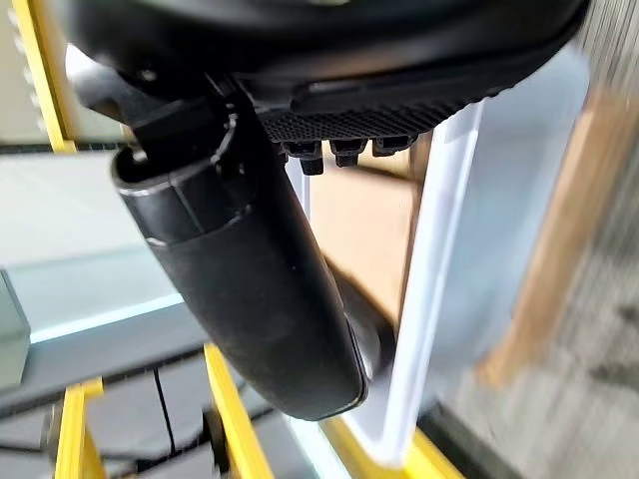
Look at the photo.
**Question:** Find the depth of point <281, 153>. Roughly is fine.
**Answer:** 0.10 m

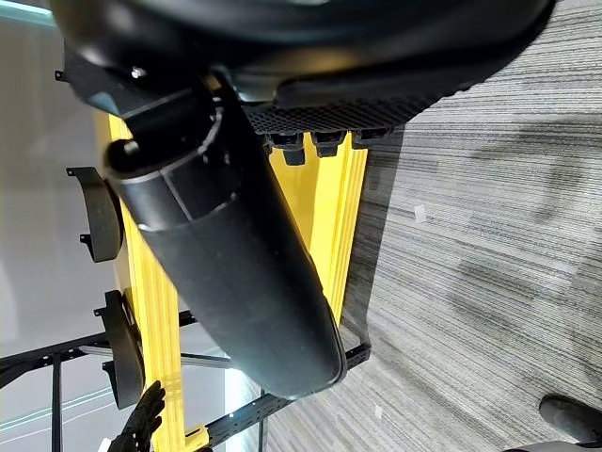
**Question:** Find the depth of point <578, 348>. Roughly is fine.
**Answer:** 0.49 m

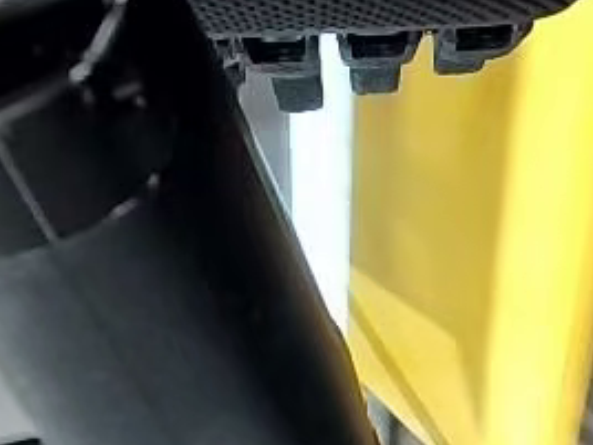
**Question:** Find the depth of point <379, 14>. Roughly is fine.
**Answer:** 0.08 m

